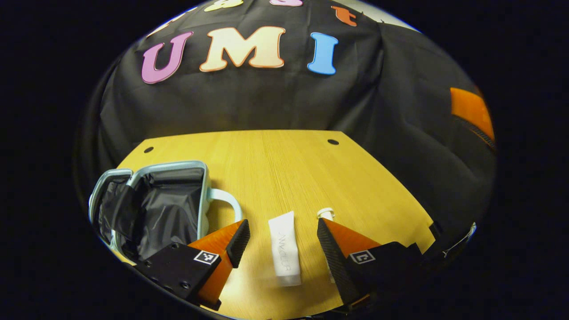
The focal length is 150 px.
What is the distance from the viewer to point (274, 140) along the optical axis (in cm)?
58.3

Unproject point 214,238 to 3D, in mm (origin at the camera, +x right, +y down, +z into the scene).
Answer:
(-56, 70, 89)

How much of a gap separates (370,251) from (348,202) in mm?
294

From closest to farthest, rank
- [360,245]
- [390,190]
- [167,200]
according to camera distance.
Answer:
[360,245], [167,200], [390,190]

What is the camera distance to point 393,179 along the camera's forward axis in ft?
1.354

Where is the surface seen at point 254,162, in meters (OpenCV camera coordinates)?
(-0.094, -0.001, 0.444)

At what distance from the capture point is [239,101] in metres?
0.568

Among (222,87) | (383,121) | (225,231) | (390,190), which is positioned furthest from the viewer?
(383,121)

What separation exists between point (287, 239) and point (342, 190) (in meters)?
0.221

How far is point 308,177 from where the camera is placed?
0.402 meters

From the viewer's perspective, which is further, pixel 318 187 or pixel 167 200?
pixel 318 187

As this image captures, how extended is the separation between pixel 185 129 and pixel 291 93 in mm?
563

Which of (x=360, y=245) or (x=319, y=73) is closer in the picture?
(x=360, y=245)

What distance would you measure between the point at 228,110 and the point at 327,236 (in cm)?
66.4

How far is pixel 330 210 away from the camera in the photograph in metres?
0.264

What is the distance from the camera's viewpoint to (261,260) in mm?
194

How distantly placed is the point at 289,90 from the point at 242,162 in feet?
1.436

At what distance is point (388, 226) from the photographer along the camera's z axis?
0.827 feet

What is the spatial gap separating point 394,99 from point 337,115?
15.55 inches

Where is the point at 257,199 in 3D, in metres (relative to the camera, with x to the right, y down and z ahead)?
(-0.062, 0.098, 0.318)

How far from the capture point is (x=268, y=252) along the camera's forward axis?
210mm

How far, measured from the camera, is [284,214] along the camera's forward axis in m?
0.278

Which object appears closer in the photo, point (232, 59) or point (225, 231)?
point (225, 231)
